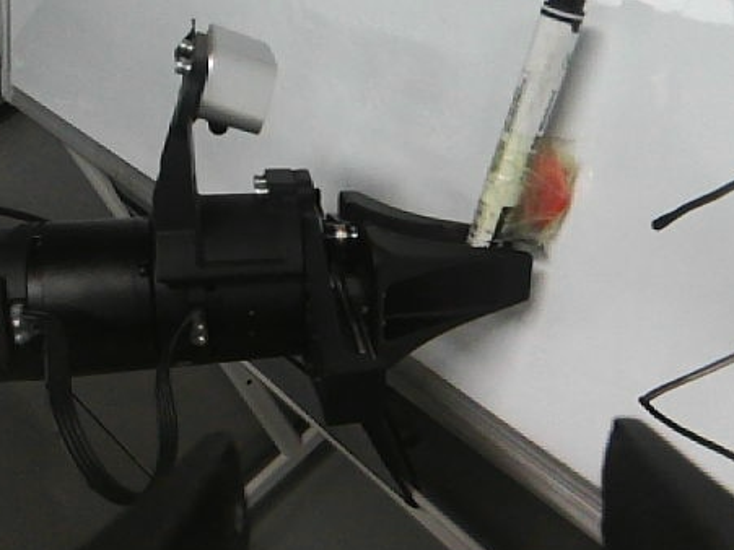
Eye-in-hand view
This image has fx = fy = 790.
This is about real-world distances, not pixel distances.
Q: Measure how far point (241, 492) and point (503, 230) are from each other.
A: 216 millimetres
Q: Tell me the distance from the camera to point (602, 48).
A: 287 millimetres
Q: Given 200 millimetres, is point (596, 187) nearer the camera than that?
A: No
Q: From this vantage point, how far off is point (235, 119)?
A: 277 millimetres
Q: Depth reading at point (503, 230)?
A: 308 millimetres
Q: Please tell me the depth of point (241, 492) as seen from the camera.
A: 109 millimetres
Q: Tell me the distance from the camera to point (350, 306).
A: 278 millimetres
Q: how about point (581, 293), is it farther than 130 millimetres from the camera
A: Yes
